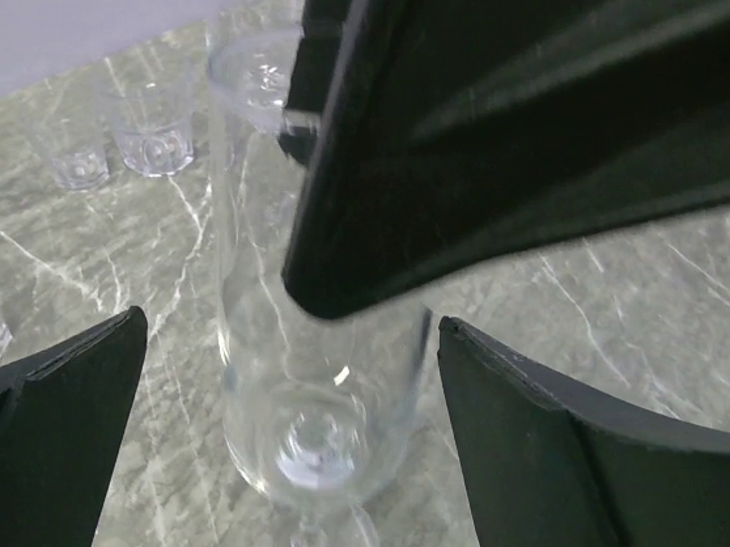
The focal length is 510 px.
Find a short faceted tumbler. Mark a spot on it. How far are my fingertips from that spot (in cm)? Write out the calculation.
Where the fingertips would meet: at (290, 326), depth ≈ 14.9 cm
Short faceted tumbler: at (148, 111), depth ≈ 53.7 cm
Forward = object depth − fingertip depth = 53.7 − 14.9 = 38.8 cm
Right of the fingertips ≈ -16.5 cm
Down from the fingertips ≈ -17.9 cm
Total distance = √(forward² + right² + down²) = √(38.8² + (-16.5)² + (-17.9)²) = 45.8 cm
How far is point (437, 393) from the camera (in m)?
0.349
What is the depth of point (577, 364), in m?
0.367
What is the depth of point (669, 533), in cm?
5.7
